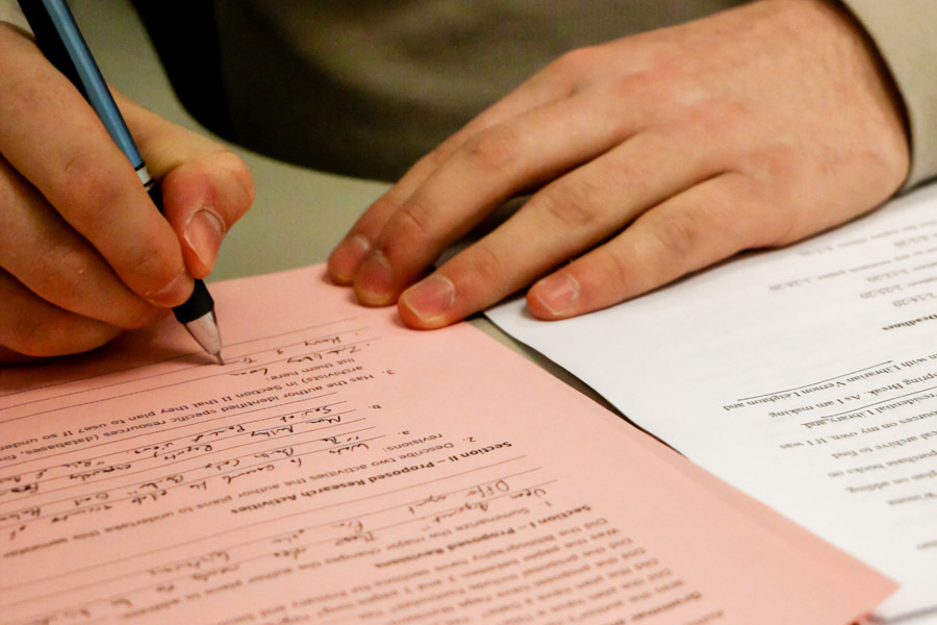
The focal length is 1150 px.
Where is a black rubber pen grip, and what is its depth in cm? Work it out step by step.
Pixel: (198, 293)
Endpoints: (153, 182), (199, 317)
Size in pixels = sqrt((199 - 153)**2 + (317 - 182)**2) = 143 px
Real size ~ 3.3 cm
Depth = focal length * real size / size in pixels = 1150 * 3.3 / 143 = 26.5 cm
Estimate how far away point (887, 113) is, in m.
0.34
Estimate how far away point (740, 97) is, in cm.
33.7
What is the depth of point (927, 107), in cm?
33.8
